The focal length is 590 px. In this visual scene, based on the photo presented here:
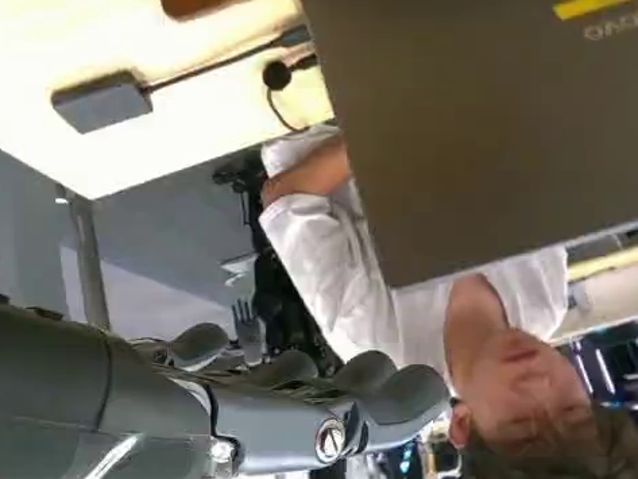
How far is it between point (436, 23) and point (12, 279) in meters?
1.29

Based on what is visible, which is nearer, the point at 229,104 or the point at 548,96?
the point at 548,96

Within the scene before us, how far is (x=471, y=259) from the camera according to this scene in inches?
11.20

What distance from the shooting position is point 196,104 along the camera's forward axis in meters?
0.53

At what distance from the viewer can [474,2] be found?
363 mm

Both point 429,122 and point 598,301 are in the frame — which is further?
point 598,301

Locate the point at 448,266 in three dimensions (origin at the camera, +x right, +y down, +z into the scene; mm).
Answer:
(62, 13, 285)

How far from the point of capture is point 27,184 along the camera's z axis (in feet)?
4.89

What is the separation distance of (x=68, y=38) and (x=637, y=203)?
37.7 centimetres

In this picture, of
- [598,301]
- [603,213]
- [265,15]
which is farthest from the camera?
[598,301]

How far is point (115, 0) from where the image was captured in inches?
15.27

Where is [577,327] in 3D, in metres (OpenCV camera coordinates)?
(1.162, 0.392, 2.685)

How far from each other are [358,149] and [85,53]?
23.6 centimetres

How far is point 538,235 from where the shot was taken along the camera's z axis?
0.929 feet

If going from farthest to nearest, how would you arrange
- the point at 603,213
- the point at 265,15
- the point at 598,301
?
the point at 598,301 → the point at 265,15 → the point at 603,213

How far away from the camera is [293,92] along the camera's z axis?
0.55 metres

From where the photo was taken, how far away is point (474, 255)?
285 millimetres

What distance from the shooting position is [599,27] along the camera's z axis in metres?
0.33

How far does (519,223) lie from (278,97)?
317mm

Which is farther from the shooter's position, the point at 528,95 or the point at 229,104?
the point at 229,104

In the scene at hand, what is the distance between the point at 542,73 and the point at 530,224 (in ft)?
0.32

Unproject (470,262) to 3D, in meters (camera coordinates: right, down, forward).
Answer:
(0.072, 0.011, 0.284)

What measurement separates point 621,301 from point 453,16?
267.4 centimetres
